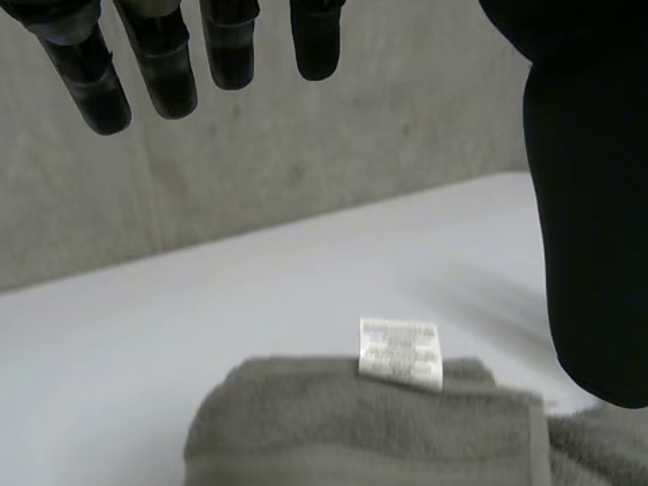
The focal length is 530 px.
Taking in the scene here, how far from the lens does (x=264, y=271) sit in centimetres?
63.9

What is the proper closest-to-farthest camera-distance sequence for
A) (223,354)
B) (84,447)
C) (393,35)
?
(84,447) < (223,354) < (393,35)

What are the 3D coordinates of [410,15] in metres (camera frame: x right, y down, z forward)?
(0.129, -0.337, 0.799)

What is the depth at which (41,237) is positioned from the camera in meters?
0.636

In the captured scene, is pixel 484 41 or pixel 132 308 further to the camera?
pixel 484 41

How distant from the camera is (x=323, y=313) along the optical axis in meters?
0.529

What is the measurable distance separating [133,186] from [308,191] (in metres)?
0.248

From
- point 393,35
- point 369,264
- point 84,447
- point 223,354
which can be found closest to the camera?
point 84,447

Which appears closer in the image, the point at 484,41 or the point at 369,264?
the point at 369,264

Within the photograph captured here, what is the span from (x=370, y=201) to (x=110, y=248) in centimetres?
39.5

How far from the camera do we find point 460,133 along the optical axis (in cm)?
90.8

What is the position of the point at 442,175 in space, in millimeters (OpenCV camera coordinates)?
(205, -115, 913)

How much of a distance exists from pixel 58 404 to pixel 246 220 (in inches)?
15.18

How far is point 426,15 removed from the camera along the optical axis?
810 mm

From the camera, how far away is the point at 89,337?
51.7cm

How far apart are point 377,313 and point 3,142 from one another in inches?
17.79

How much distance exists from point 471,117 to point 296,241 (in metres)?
0.404

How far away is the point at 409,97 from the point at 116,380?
60.5cm

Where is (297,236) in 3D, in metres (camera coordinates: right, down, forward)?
(-0.036, -0.009, 0.736)

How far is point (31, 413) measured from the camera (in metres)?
0.415

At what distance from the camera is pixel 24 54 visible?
58.6cm

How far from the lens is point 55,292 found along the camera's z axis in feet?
2.017
